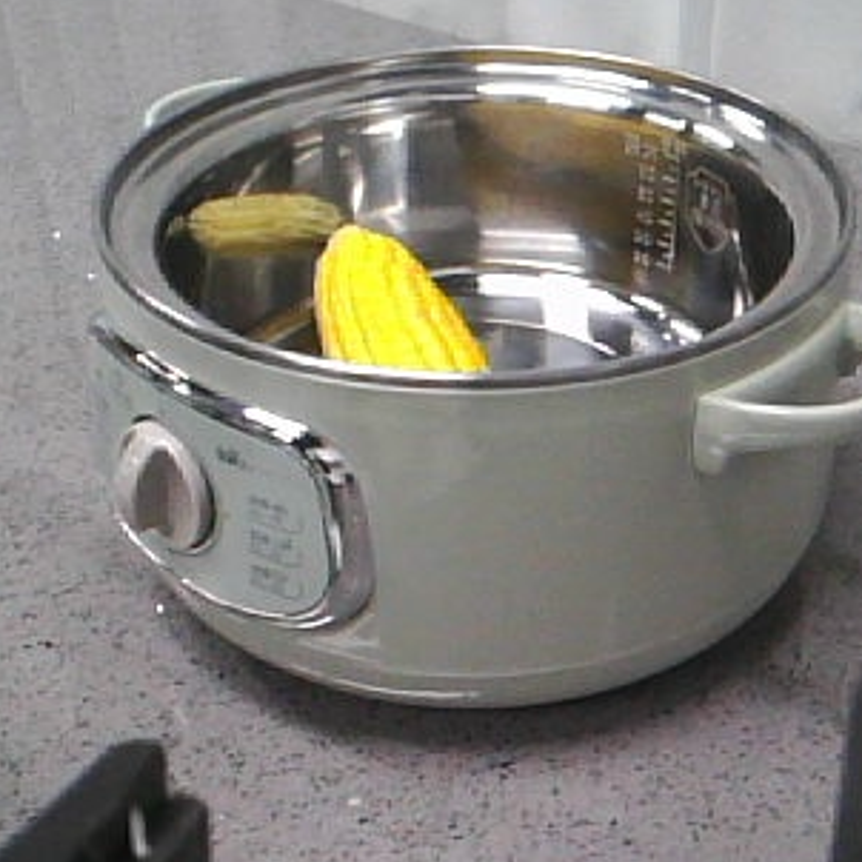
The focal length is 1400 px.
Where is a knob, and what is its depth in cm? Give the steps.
Pixel: (161, 486)
Opposite edges: (120, 450), (205, 535)
Size in the image = √((205 - 120)² + (535 - 450)²) = 120 px
True size ≈ 3.4 cm
Depth = focal length × true size / size in the image = 1400 × 3.4 / 120 = 39.7 cm
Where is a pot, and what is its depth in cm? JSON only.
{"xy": [540, 529], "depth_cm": 37.8}
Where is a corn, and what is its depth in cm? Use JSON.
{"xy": [238, 224], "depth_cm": 49.8}
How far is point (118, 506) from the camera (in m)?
0.439
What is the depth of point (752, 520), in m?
0.410
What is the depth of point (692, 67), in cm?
83.9
